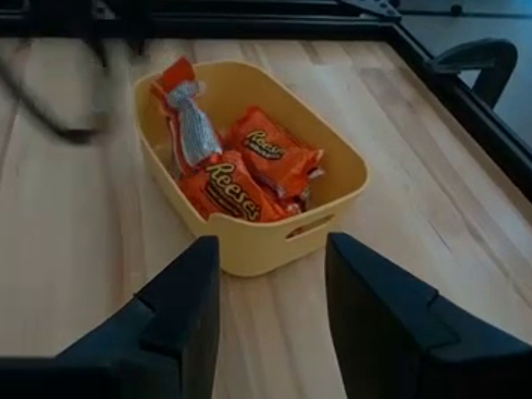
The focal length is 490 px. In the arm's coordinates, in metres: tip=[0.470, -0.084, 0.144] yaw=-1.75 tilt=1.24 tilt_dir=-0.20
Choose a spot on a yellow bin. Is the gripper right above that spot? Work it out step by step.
Yellow bin: at (248, 236)
Where the gripper would land: below the image
Offset right in the image ≈ 0.015 m
Offset up in the image ≈ 0.101 m
Image right, in the arm's axes = (cos(yaw), sin(yaw)) = (cos(-1.75), sin(-1.75)) = (-0.178, -0.984)
Image up, in the arm's axes = (-sin(yaw), cos(yaw)) = (0.984, -0.178)
Move = offset right × image right + offset up × image up = 0.015 × (-0.178, -0.984) + 0.101 × (0.984, -0.178) = (0.097, -0.033) m
Goal = tip + move = (0.470, -0.084) + (0.097, -0.033) = (0.567, -0.117) m
Distance to move = √(0.097² + (-0.033)²) = 0.102 m
Lined up (within 0.02 m)? 0.102 ≥ 0.02, so no
